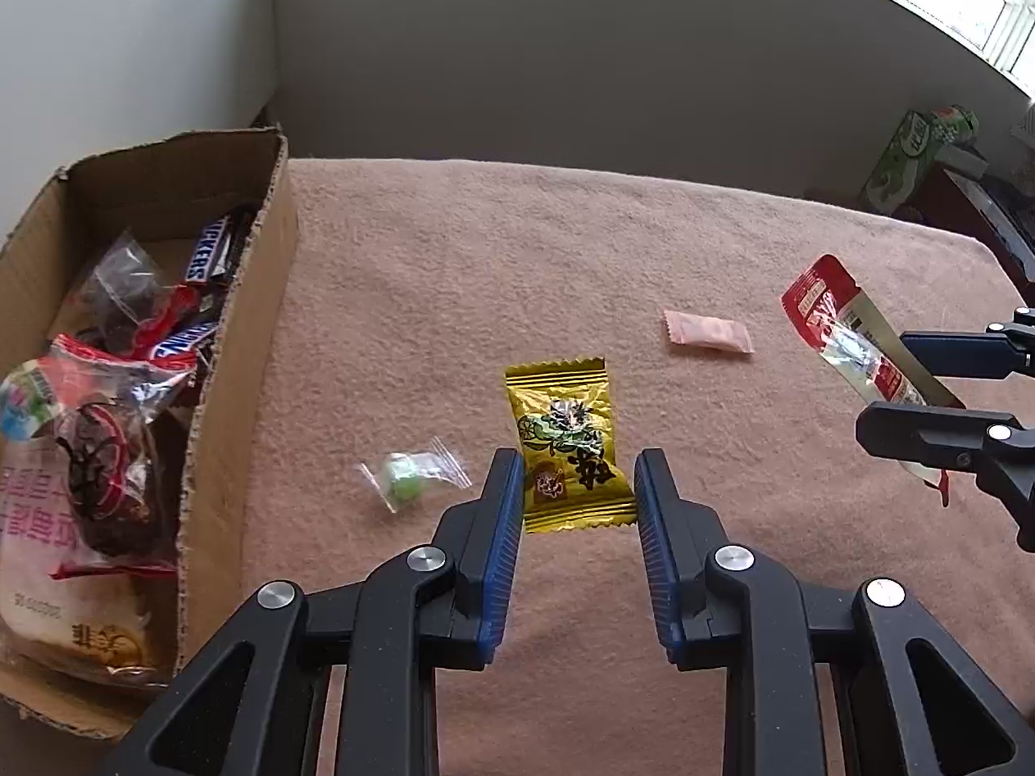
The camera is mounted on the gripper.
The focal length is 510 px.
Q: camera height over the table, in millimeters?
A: 183 mm
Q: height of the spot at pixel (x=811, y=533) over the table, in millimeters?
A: 0 mm
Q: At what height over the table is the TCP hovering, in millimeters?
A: 63 mm
